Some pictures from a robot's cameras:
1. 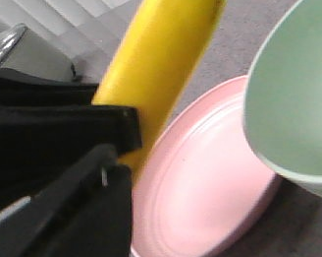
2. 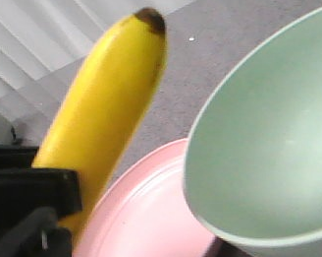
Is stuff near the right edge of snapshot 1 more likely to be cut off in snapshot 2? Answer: no
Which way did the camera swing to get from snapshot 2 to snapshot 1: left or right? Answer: left
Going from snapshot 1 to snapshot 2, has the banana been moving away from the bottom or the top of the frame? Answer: the top
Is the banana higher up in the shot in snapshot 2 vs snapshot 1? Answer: no
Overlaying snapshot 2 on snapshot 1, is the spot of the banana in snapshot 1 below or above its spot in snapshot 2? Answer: above
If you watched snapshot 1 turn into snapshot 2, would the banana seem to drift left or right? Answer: left
